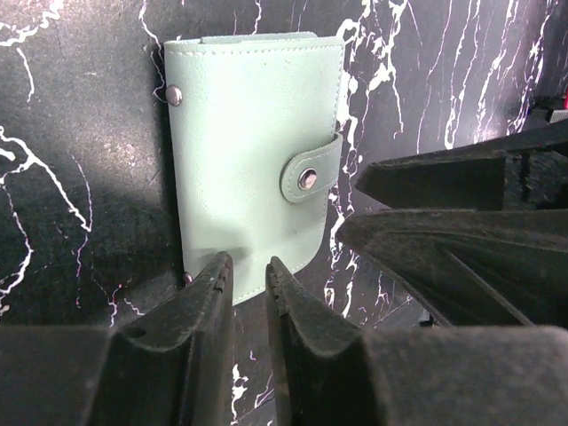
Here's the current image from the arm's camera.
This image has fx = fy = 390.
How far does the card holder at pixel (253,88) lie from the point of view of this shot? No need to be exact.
5 in
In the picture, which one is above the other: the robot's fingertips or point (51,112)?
point (51,112)
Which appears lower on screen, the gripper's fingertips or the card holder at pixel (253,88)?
the gripper's fingertips
